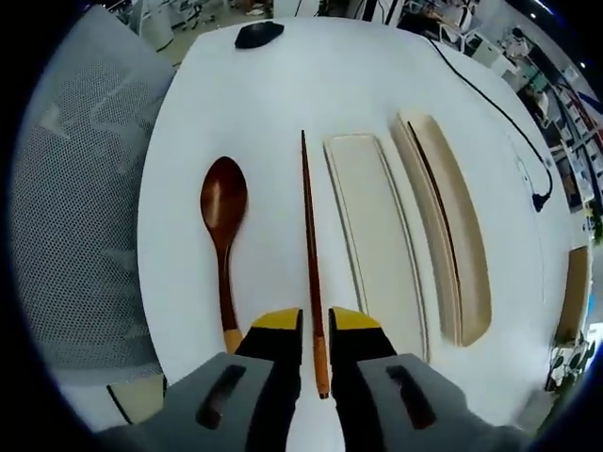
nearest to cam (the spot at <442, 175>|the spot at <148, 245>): The spot at <148, 245>.
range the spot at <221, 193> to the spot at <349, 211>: 101 mm.
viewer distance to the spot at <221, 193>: 140 mm.
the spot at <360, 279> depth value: 147 mm.
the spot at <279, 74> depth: 205 mm.
